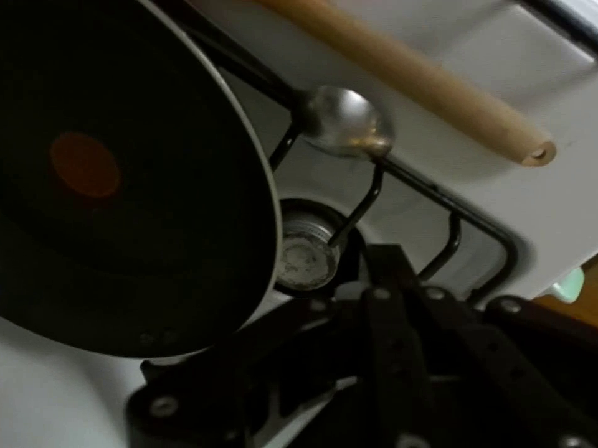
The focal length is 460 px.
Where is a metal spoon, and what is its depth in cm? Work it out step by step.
Location: (346, 129)
Opposite edges: (301, 115), (392, 130)
Size in pixels = sqrt((392 - 301)^2 + (130 - 115)^2) = 92 px
Actual size ≈ 5.2 cm
Depth = focal length * actual size / size in pixels = 460 * 5.2 / 92 = 26.0 cm
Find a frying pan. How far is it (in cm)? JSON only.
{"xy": [85, 200], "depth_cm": 31.4}
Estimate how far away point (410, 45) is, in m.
0.229
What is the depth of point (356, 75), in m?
0.243
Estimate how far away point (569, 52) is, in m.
0.218
